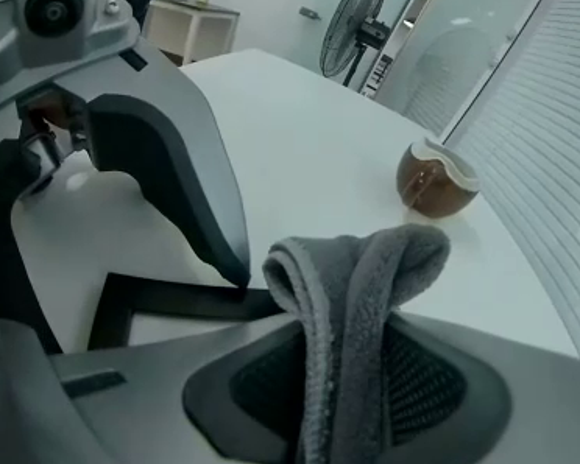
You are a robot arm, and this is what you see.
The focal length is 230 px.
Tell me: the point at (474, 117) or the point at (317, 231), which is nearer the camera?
point at (317, 231)
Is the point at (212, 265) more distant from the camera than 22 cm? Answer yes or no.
No
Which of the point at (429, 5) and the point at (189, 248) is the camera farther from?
point at (429, 5)
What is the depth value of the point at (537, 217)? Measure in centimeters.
26.8
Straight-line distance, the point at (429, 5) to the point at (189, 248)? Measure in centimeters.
171.2
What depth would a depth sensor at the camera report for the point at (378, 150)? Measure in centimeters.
32.5
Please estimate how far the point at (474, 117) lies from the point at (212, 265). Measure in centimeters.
71.3
